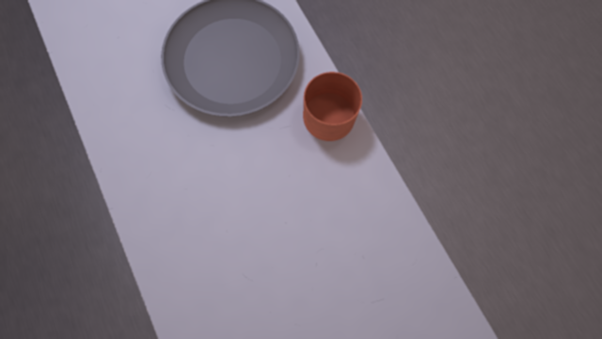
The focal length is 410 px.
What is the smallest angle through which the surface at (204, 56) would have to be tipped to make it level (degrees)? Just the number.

0

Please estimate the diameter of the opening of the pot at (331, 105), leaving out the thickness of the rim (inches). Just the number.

3.9

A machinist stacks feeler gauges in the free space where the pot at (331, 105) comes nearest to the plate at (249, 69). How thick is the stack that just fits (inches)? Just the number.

1.7

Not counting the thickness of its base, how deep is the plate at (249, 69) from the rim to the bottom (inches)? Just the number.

1.0

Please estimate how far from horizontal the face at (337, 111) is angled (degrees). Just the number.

0

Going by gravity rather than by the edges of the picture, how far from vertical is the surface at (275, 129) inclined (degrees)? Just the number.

90

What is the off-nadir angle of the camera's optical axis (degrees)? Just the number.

17

